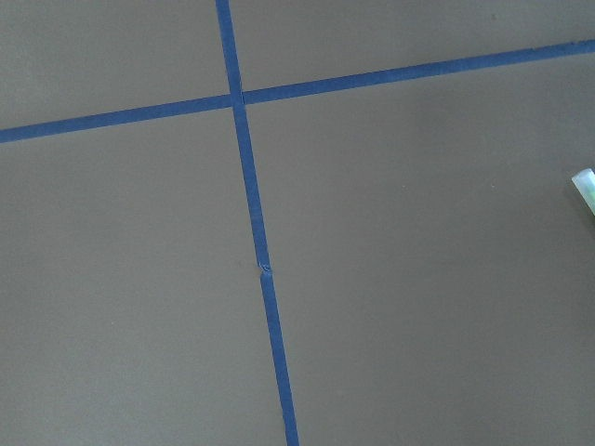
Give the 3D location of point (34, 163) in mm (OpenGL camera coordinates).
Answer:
(-206, 49, -338)

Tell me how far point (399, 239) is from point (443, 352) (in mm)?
102

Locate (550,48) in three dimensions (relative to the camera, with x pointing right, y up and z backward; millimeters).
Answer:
(199, 139, -339)

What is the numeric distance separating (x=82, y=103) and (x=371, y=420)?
0.345 m

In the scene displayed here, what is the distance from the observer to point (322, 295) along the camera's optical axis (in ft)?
1.152

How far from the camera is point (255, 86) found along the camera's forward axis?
0.336m

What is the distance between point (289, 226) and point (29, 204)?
0.677 feet

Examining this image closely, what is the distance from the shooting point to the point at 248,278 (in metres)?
0.349

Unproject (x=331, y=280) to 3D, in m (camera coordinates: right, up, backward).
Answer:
(0.027, -0.044, -0.350)

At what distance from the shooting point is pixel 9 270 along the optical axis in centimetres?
34.5

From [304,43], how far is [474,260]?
0.721 ft

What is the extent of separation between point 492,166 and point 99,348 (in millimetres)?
349

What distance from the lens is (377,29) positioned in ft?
1.098

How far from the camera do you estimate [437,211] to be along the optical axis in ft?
1.140

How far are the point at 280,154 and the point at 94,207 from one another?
15.3cm

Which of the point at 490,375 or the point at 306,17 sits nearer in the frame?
the point at 306,17

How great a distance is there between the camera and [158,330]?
351 millimetres

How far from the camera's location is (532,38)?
0.338 meters

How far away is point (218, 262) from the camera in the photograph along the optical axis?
13.67 inches

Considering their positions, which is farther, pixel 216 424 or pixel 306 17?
pixel 216 424
